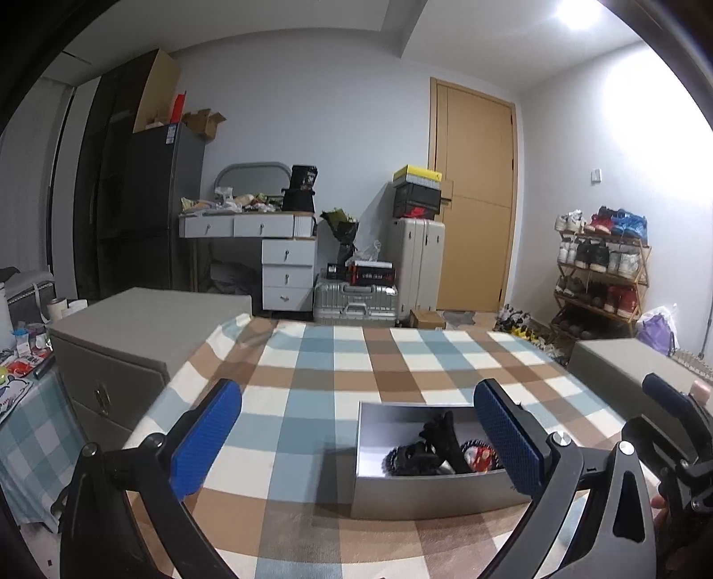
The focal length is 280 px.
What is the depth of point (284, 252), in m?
1.658
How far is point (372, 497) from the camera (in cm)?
16.9
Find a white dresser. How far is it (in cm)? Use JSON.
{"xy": [285, 234], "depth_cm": 161.6}
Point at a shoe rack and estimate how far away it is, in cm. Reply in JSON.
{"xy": [592, 276], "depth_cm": 120.9}
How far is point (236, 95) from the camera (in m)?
1.662
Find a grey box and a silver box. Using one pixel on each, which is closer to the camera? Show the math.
Grey box: pixel (384, 497), depth ~ 16.8 cm
Silver box: pixel (340, 304), depth ~ 152.8 cm
Depths: 16.8 < 152.8
Answer: grey box
